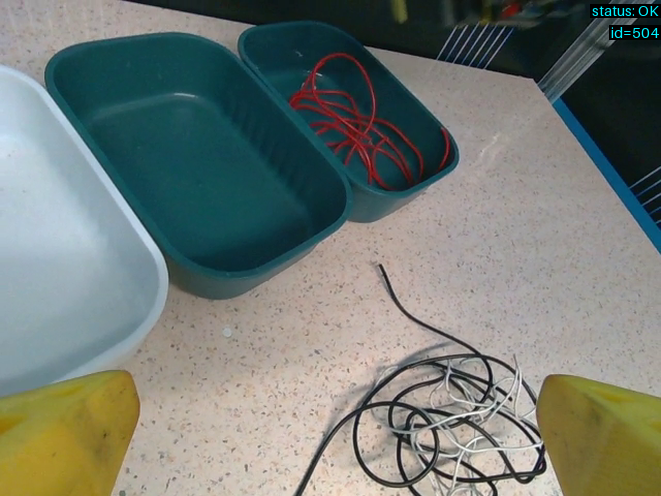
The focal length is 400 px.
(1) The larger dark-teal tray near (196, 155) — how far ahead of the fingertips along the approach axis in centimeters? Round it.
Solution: 31 cm
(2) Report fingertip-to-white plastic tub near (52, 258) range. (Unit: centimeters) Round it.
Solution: 28 cm
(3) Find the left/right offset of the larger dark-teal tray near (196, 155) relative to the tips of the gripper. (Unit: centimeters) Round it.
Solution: Left 13 cm
